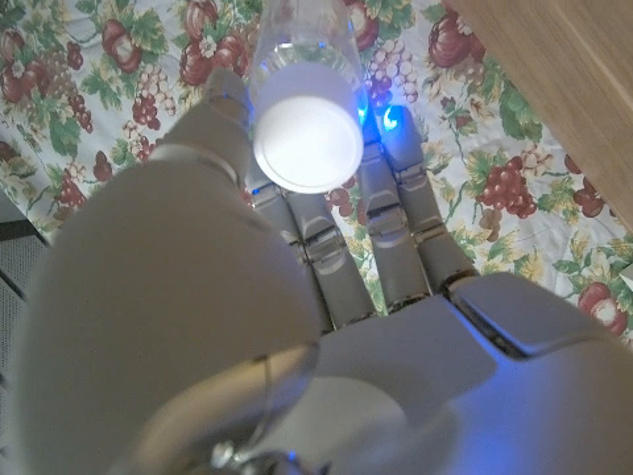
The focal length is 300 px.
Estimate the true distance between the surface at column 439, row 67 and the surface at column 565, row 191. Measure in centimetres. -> 26.1 cm
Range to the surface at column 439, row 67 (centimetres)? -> 43.2 cm
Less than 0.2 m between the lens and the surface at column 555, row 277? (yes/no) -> No
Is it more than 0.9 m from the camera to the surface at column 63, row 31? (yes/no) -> No
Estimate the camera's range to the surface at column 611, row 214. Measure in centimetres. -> 40.3 cm
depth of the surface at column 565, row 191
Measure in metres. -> 0.413 m
